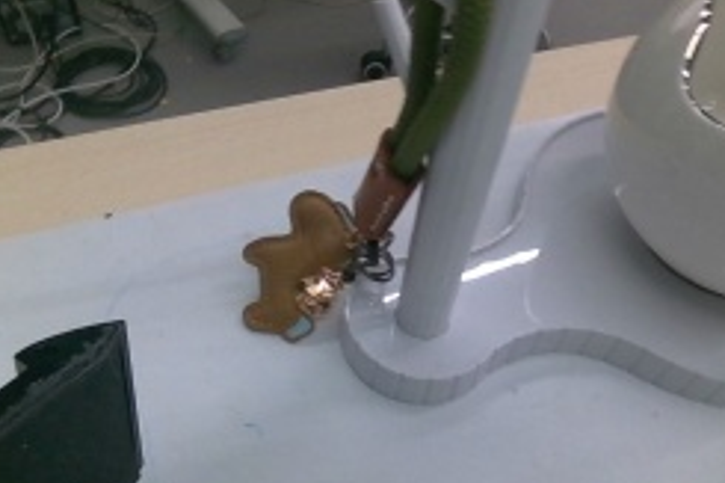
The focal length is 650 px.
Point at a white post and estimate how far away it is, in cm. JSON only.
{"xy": [469, 152], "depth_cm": 17.0}
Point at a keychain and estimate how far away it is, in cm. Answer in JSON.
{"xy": [332, 250], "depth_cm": 24.2}
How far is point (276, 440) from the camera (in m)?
0.22
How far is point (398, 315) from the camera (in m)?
0.23
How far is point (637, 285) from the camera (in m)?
0.26
